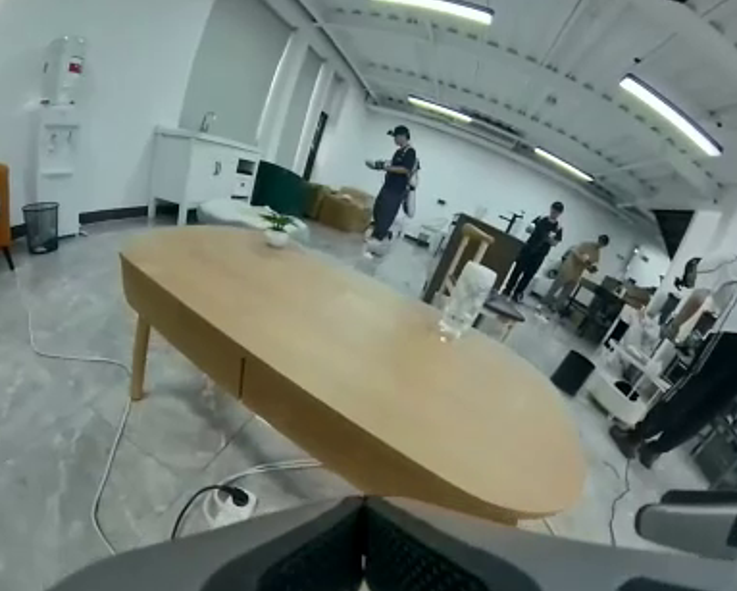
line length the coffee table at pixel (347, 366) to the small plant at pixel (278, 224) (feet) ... 1.6
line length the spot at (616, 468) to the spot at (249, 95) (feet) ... 14.8
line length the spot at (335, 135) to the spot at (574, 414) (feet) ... 17.9
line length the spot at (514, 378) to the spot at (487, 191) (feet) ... 18.7
